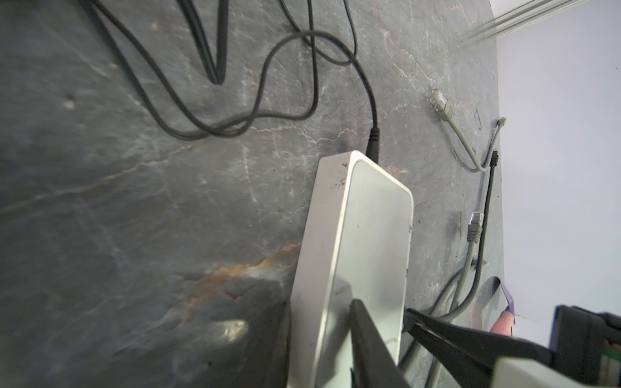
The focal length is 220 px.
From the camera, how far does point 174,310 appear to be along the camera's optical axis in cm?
7.2

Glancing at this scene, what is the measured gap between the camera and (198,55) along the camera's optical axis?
3.12 inches

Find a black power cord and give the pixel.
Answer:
(373,141)

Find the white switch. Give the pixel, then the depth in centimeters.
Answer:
(366, 235), 10.4 centimeters

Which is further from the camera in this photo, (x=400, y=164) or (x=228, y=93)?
(x=400, y=164)

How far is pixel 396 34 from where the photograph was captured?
0.18m

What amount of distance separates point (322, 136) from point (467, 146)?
25.5cm

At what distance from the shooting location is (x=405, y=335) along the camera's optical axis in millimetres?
175

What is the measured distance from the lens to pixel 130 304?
0.212 feet

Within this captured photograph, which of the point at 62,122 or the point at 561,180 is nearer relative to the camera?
the point at 62,122

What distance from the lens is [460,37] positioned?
317 millimetres

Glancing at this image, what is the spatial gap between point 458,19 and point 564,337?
372 mm

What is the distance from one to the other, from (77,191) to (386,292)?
0.407ft

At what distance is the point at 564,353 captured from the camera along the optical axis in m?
0.11

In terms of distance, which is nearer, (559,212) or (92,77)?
(92,77)

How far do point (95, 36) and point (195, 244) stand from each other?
0.209 ft

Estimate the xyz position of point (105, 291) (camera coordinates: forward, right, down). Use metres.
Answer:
(0.061, -0.059, 0.026)

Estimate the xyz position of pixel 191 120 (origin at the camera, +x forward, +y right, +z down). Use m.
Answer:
(0.077, -0.043, -0.023)

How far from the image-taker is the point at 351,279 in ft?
0.31
